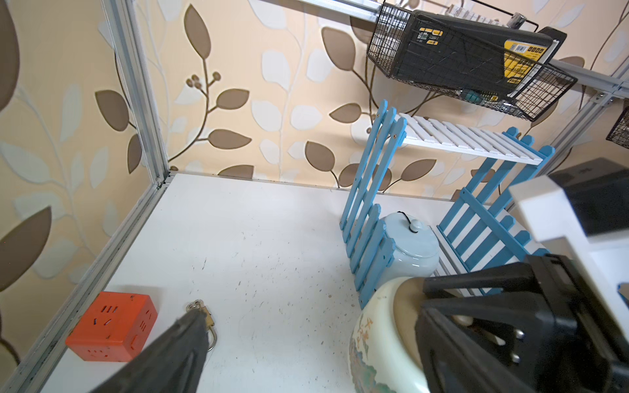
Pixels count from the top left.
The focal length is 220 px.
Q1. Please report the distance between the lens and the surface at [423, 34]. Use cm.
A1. 33.8 cm.

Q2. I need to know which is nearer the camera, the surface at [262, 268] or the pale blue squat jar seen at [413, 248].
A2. The pale blue squat jar seen at [413, 248].

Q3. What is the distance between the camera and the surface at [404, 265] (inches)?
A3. 14.0 in.

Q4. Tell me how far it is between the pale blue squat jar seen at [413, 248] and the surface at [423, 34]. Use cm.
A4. 31.5 cm.

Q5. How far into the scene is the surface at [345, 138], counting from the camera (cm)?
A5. 61.9 cm.

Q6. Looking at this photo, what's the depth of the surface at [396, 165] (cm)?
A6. 69.8 cm.

